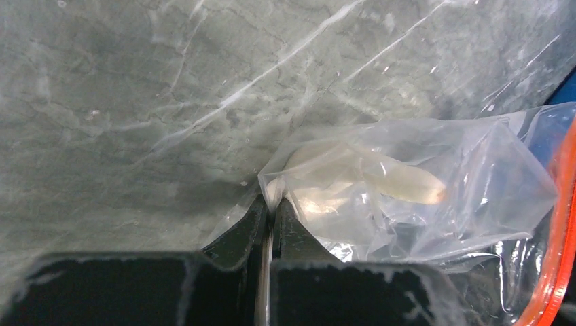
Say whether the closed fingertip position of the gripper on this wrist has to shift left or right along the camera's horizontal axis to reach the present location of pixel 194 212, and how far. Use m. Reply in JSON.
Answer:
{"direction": "left", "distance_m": 0.039}

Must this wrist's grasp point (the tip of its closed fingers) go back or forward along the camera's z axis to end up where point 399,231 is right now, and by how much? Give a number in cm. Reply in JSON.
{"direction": "forward", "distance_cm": 2.8}

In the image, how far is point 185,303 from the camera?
31 millimetres

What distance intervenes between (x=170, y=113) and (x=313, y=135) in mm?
70

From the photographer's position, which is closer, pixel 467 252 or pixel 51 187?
pixel 51 187

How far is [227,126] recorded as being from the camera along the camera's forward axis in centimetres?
11.9

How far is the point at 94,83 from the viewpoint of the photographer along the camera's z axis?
8.6 cm

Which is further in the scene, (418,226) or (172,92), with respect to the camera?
(418,226)

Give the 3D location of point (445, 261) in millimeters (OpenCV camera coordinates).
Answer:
(98, 60, 181)

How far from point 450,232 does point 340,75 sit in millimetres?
125

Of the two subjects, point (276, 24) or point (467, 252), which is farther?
point (467, 252)

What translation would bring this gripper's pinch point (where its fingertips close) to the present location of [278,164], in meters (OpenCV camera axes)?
(0.001, -0.018, -0.001)

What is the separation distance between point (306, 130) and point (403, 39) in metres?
0.06

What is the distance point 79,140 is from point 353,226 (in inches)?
5.28

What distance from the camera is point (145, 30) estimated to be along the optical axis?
3.30 inches

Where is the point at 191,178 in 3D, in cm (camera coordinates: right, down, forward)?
(-4.1, 0.6, 12.7)

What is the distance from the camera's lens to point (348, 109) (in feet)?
0.49

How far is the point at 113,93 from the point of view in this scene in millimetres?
90

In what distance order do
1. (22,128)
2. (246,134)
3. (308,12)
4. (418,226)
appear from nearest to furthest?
1. (22,128)
2. (308,12)
3. (246,134)
4. (418,226)

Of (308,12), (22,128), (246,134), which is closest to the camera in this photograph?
(22,128)

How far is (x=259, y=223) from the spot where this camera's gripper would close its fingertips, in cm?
4.8

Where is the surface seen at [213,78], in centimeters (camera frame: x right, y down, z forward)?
(-2.6, -3.0, 10.3)

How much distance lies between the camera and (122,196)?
0.12 metres

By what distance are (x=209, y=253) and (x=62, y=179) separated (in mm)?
64

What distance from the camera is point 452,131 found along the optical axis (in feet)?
0.68

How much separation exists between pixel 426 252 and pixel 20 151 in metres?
0.20

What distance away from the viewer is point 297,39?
10.9cm
